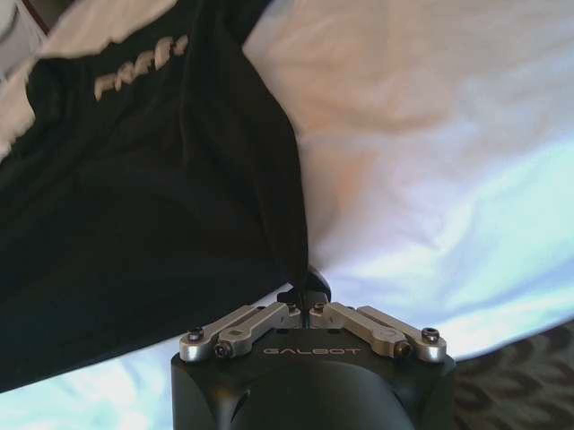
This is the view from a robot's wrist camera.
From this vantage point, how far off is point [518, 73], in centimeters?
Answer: Close to 22.0 cm.
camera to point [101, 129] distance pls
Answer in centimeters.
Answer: That's 44.8 cm.
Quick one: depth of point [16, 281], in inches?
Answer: That's 13.5 in.
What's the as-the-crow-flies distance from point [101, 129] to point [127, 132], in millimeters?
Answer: It's about 70 mm.
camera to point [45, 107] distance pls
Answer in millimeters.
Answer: 578 mm from the camera.
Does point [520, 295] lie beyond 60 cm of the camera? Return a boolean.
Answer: False
